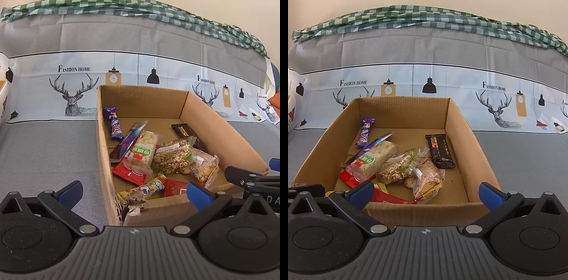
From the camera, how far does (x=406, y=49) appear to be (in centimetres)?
58.0

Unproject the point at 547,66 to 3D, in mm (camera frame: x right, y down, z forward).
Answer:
(681, -427, 657)

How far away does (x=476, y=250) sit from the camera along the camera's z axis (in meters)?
0.044

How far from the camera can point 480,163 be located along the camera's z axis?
0.241 meters

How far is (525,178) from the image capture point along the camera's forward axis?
364mm

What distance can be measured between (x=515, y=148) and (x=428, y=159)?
1.094 feet

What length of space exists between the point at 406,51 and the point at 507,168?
0.565 m

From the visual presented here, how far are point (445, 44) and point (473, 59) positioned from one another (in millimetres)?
137

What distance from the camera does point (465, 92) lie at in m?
0.649

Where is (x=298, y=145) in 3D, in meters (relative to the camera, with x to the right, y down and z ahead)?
(-0.437, 0.013, 0.414)

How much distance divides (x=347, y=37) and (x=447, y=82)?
48.4 cm

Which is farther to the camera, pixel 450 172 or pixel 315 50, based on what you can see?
pixel 315 50

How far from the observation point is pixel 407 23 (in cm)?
53.9

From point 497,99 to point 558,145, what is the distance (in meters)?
0.346

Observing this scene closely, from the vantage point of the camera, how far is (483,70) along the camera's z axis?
63.5 cm

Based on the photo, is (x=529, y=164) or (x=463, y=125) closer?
(x=463, y=125)

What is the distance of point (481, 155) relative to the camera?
0.240 metres

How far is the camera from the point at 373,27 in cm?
52.4

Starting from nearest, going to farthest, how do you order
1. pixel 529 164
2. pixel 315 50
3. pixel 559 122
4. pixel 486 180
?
1. pixel 486 180
2. pixel 529 164
3. pixel 315 50
4. pixel 559 122

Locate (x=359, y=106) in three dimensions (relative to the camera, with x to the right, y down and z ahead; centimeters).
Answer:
(-20.2, -10.1, 43.5)

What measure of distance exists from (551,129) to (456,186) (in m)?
0.650

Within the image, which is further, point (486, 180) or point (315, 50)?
point (315, 50)

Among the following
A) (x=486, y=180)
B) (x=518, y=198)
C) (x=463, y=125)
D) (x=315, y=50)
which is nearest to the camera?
(x=518, y=198)
